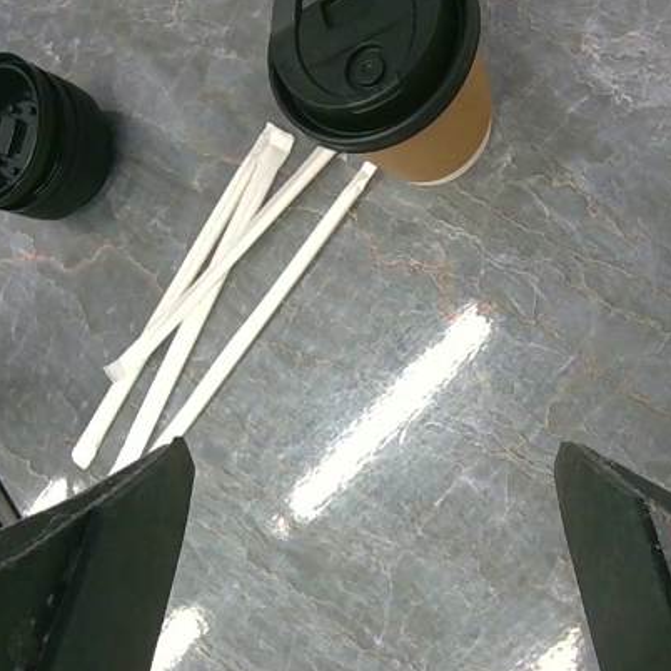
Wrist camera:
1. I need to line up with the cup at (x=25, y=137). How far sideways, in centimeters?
Left by 21.3 centimeters.
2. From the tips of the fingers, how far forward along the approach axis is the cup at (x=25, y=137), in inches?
11.2 inches.
